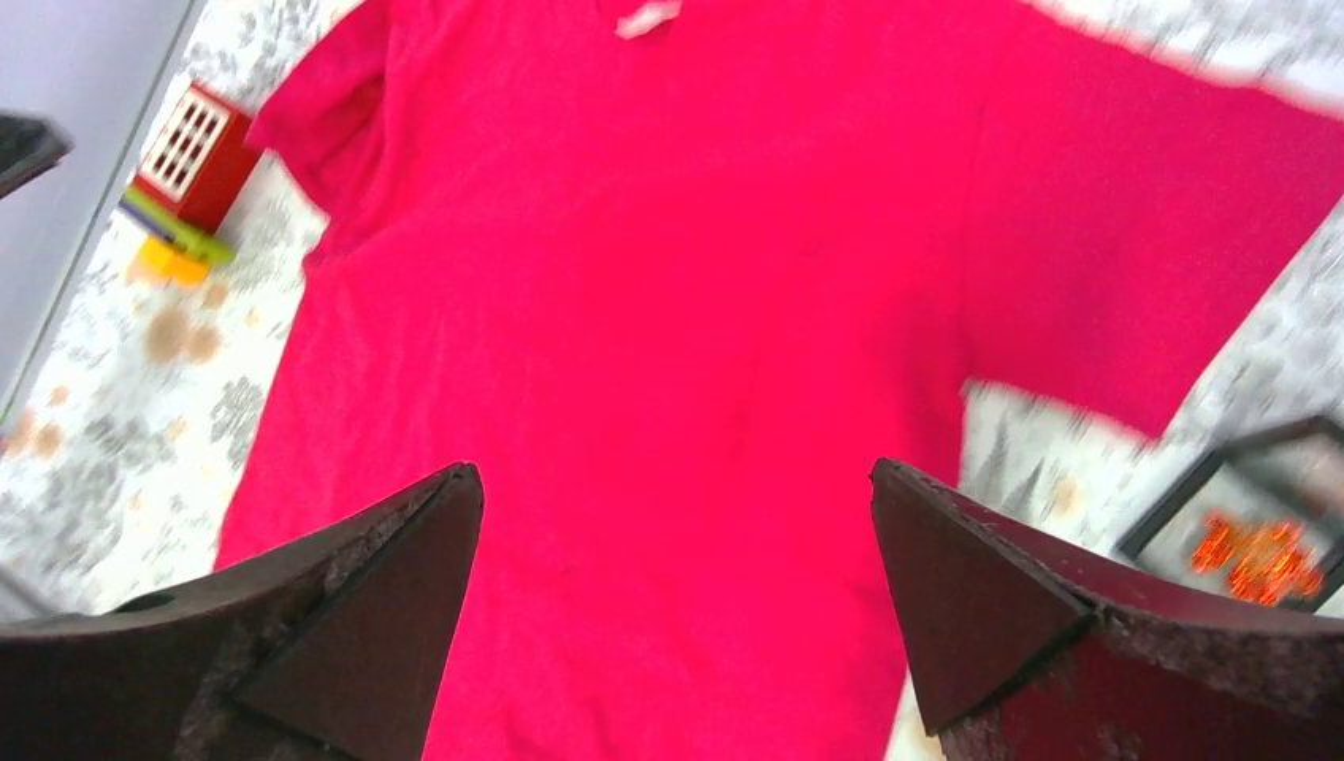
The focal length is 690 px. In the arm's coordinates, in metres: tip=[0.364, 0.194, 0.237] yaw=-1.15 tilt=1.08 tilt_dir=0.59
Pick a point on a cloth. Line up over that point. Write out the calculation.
Cloth: at (693, 246)
Where the gripper would land: (814, 494)
Error right in the image ~ -0.064 m
Error up in the image ~ 0.146 m
Image right, in the arm's axes = (cos(yaw), sin(yaw)) = (cos(-1.15), sin(-1.15)) = (0.408, -0.913)
Image up, in the arm's axes = (-sin(yaw), cos(yaw)) = (0.913, 0.408)
Move = error right * image right + error up * image up = -0.064 * (0.408, -0.913) + 0.146 * (0.913, 0.408) = (0.107, 0.118) m
Goal = tip + move = (0.364, 0.194) + (0.107, 0.118) = (0.471, 0.312) m
Length of the move = sqrt(0.107**2 + 0.118**2) = 0.159 m
Lined up already (within 0.02 m)? 0.159 >= 0.02, so no
